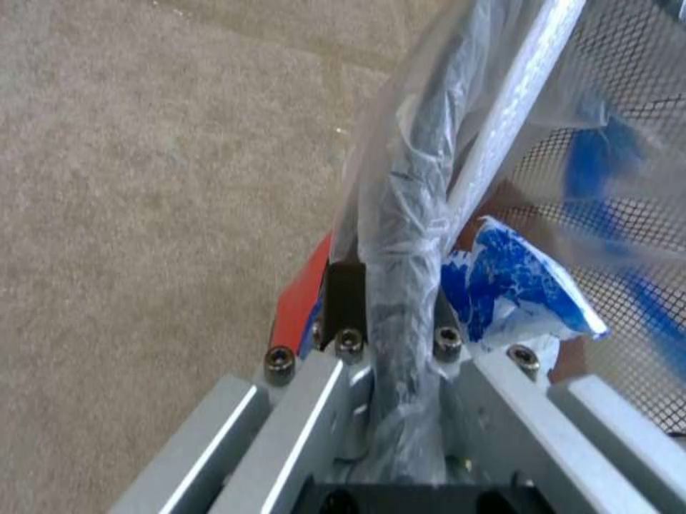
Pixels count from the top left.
> Is the blue-and-white wad at pixel column 511, row 285 farther from the camera than the point at column 372, row 337, or is it the other way around?
the blue-and-white wad at pixel column 511, row 285
> Could you estimate how far the point at column 216, row 153 is from the camera?
approximately 49.9cm
> How far does the point at column 372, row 337 sit from the blue-and-white wad at pixel column 511, row 285?
approximately 8.9cm
> Which sits further from the lens, the point at column 258, row 43 or the point at column 167, row 169?
the point at column 258, row 43
> What is the depth value of the point at column 235, row 127?
approximately 52.6cm
> Please tell me the depth of the point at column 684, row 350 as seen from the camera.
approximately 19.1cm
> Camera distance of the point at column 281, row 130?
approximately 55.3cm
